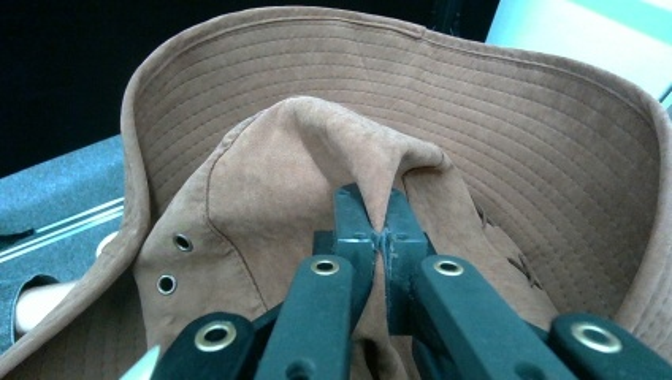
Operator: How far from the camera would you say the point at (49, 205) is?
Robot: 4.3 ft
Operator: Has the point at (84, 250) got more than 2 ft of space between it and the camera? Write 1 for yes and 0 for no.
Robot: 1
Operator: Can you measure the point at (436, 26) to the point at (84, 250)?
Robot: 4.9 ft
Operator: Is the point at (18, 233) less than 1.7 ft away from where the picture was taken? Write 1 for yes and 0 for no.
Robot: 0
